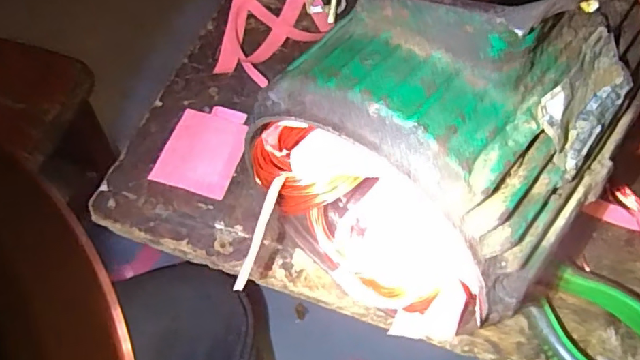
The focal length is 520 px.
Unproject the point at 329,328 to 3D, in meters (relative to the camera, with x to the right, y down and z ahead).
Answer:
(0.017, 0.276, 0.967)

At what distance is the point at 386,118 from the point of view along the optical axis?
0.225 meters

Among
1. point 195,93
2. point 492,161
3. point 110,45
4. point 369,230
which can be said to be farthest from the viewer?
point 110,45

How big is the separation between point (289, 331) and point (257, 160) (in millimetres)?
736

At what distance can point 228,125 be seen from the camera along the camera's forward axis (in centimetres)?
44.3

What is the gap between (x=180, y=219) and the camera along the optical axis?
398 millimetres

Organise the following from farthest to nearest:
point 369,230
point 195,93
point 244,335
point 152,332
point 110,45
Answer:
point 110,45 > point 244,335 > point 152,332 > point 195,93 > point 369,230

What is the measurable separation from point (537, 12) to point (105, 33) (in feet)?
4.424

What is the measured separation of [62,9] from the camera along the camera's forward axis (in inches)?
50.40

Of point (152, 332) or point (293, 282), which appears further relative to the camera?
point (152, 332)

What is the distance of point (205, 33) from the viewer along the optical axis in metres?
0.504

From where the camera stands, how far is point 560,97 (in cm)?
23.7

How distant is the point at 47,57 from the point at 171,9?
73.6cm

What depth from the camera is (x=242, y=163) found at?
0.425m

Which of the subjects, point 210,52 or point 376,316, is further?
point 210,52

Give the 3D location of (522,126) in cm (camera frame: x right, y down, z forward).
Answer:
(9.2, -2.4, 23.6)

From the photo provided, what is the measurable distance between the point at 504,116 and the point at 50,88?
2.024ft

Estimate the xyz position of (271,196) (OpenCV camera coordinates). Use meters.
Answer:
(-0.026, 0.009, 0.273)

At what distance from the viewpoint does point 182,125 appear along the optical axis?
441 mm

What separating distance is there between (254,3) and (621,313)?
41.9 centimetres

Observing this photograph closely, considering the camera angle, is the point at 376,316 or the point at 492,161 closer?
the point at 492,161

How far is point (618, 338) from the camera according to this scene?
1.217 ft

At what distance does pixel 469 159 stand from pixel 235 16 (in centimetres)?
36.0
